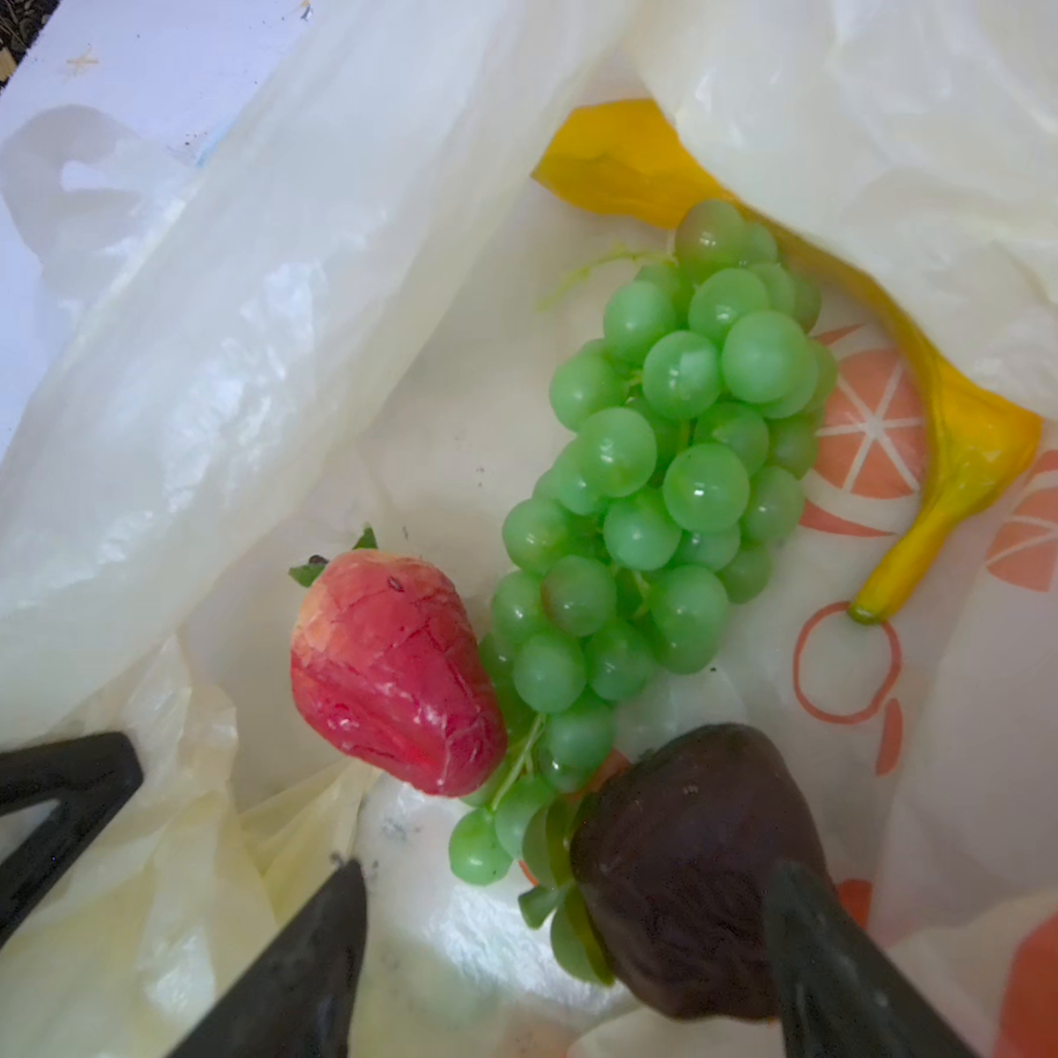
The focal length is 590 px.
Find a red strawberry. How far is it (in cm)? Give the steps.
Location: (393, 692)
Opposite edges: (299, 711), (476, 648)
Apparent size = √((476 − 299)² + (711 − 648)²) = 188 px
Actual size ≈ 4.7 cm
Distance from the camera = focal length × actual size ÷ apparent size = 590 × 4.7 ÷ 188 = 14.8 cm
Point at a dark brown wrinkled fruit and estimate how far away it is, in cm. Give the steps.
Location: (699, 817)
Opposite edges: (598, 930), (818, 838)
Apparent size = √((818 − 598)² + (930 − 838)²) = 238 px
Actual size ≈ 4.7 cm
Distance from the camera = focal length × actual size ÷ apparent size = 590 × 4.7 ÷ 238 = 11.7 cm
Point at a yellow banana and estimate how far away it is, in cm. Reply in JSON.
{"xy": [993, 431], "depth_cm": 14.9}
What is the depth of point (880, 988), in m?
0.07
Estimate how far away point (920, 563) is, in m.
0.16
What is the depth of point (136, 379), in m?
0.10
